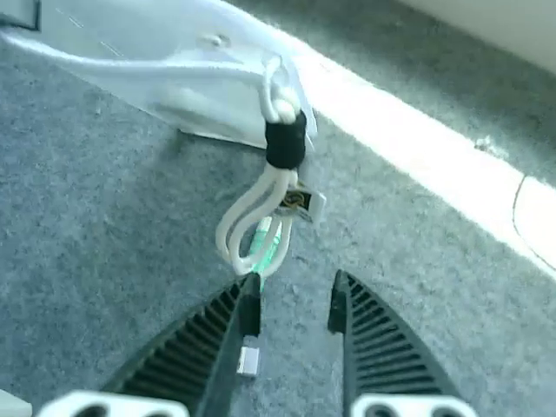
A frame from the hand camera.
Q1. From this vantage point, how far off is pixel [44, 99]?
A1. 371 mm

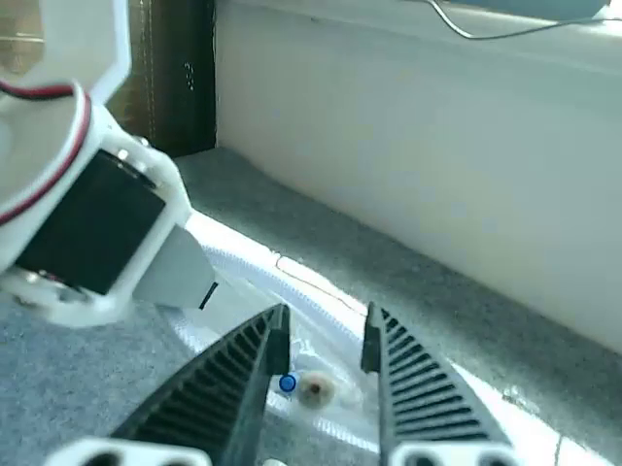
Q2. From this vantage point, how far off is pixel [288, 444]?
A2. 302 mm

